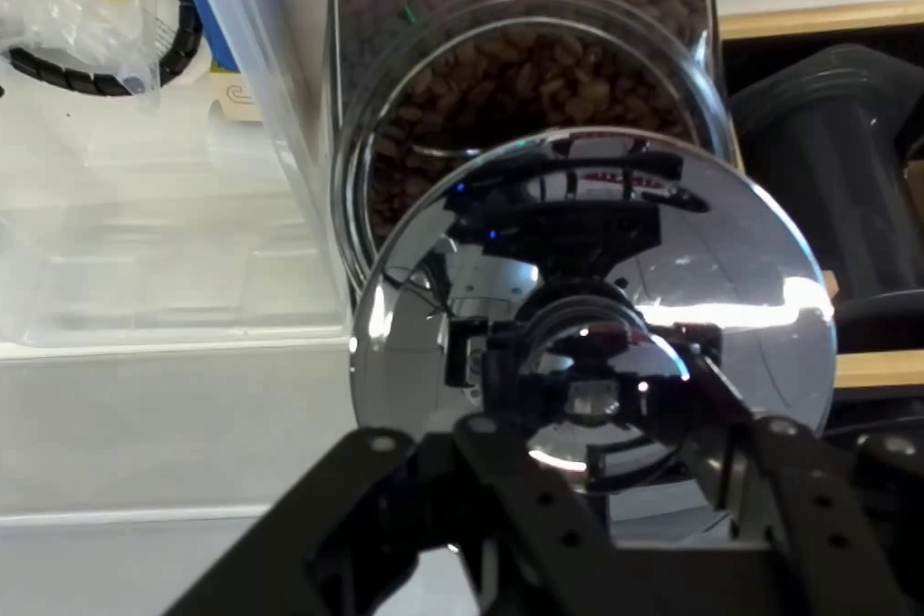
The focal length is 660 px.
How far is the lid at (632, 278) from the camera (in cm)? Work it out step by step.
Physical size ~ 11.7 cm
Edge pixels: (368, 284), (820, 275)
Apparent size = sqrt((820 - 368)**2 + (284 - 275)**2) = 452 px
Distance = focal length * physical size / apparent size = 660 * 11.7 / 452 = 17.1 cm
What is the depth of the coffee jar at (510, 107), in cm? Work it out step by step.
Physical size ~ 11.6 cm
Edge pixels: (331, 169), (686, 47)
Apparent size = sqrt((686 - 331)**2 + (169 - 47)**2) = 375 px
Distance = focal length * physical size / apparent size = 660 * 11.6 / 375 = 20.4 cm
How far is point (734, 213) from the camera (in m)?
0.167
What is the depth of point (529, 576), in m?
0.084
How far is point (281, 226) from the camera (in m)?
0.428
